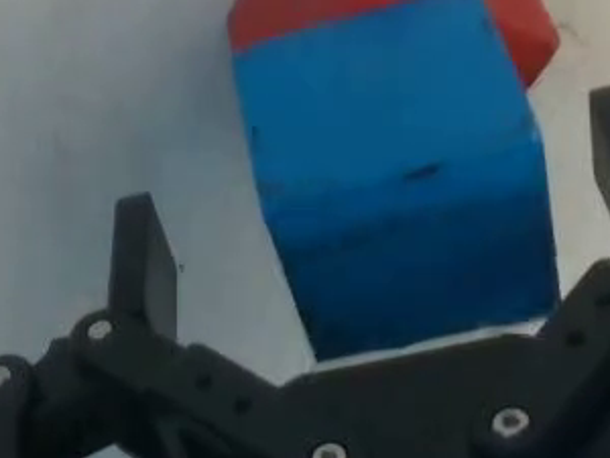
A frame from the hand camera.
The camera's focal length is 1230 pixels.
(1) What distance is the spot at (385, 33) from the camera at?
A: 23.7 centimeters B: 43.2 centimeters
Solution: A
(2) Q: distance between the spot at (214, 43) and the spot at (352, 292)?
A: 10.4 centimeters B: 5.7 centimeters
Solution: A
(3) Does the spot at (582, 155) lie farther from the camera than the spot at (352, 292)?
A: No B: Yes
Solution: B
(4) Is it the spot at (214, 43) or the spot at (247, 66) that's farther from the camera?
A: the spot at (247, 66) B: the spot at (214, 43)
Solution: B
